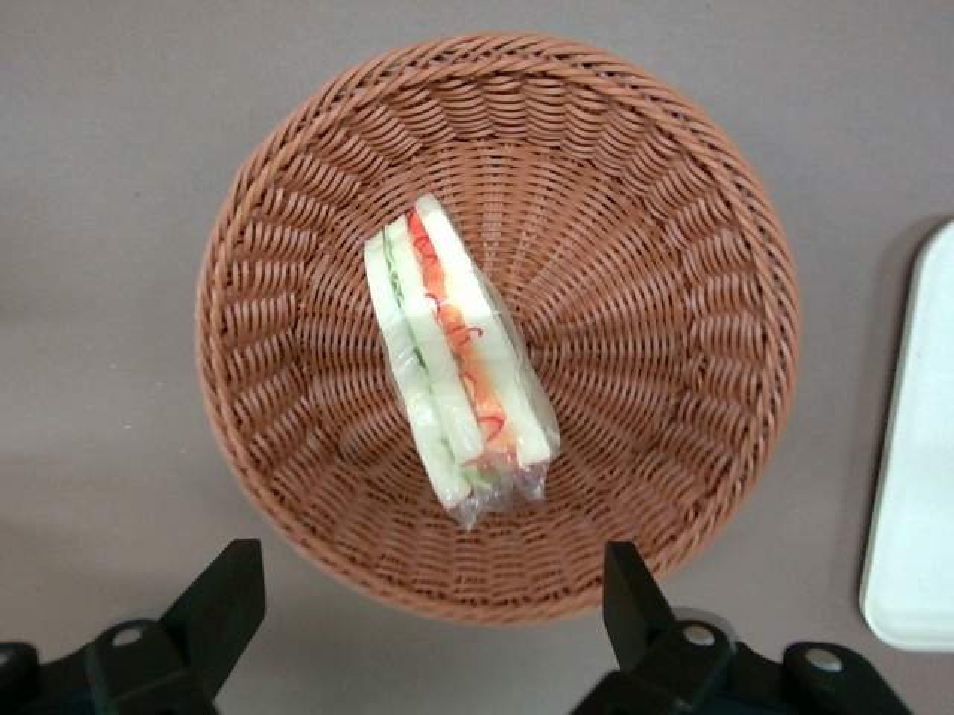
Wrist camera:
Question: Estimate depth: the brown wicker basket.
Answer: 12.1 inches

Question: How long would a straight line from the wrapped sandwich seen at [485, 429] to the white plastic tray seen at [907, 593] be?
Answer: 12.7 inches

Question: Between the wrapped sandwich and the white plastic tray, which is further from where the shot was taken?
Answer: the white plastic tray

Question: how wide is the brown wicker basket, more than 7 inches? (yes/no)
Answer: yes

